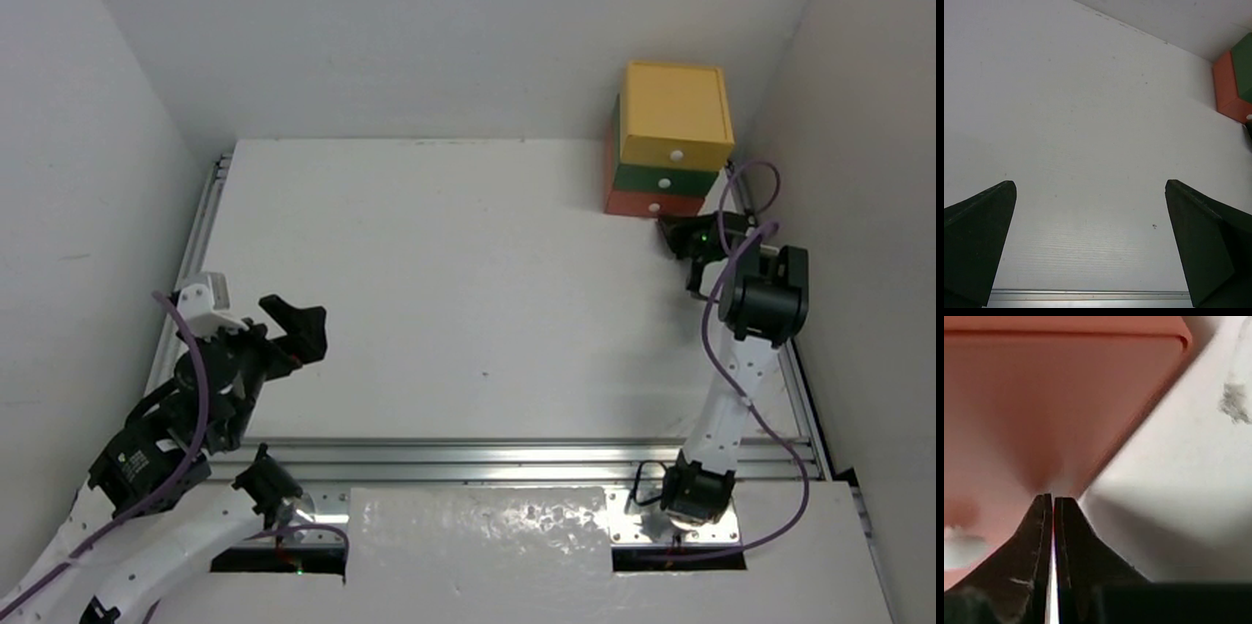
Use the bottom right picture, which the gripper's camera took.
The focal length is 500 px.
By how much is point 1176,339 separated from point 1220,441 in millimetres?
23

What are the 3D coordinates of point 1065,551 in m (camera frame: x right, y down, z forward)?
(-0.006, 0.016, 0.100)

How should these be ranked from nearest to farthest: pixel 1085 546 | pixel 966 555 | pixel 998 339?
pixel 998 339
pixel 1085 546
pixel 966 555

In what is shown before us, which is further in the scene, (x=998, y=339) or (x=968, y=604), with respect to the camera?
(x=998, y=339)

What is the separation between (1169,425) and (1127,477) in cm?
2.5

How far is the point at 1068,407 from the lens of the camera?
0.354 ft

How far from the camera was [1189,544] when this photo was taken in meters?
0.12

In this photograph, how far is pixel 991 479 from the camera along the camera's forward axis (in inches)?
4.91

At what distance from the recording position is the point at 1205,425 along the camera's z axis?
4.31 inches

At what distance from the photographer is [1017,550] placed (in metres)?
0.10

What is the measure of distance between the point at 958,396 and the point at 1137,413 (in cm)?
4.7

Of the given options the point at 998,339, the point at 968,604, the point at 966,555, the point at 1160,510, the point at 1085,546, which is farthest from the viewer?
the point at 966,555

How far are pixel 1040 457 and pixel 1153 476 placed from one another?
0.03 metres

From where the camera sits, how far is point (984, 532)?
0.15 metres

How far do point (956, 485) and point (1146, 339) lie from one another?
5.9 centimetres

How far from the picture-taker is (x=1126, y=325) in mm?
93

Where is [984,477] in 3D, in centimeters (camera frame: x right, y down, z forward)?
(-2.8, 0.2, 12.3)

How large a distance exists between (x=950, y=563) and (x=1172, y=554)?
68 millimetres

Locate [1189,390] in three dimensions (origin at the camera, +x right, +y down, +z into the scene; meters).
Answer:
(0.020, -0.018, 0.111)

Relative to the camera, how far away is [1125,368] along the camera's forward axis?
10.2 cm

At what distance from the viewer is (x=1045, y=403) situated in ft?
0.34

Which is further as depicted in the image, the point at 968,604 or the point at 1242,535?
the point at 1242,535

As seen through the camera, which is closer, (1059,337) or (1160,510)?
(1059,337)
